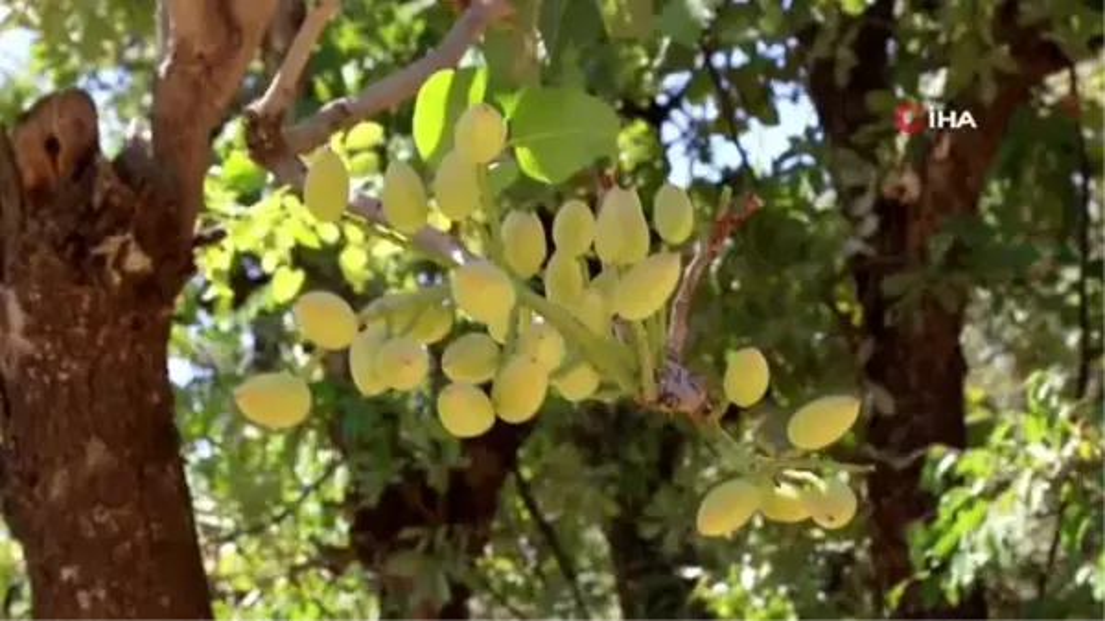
Prompt: I want to know how far the yellow-green fruit at (275, 400) is from the camera.
Response: 0.749 metres, roughly.

Prompt: how far is the cluster of green fruit at (527, 319) from the fruit stem at (581, 338) in real life
Response: Around 0.017 metres, point to point.

Prompt: Can you estimate how far the yellow-green fruit at (275, 400) is from the small green leaflet at (560, 133)?
Response: Looks like 0.207 metres.

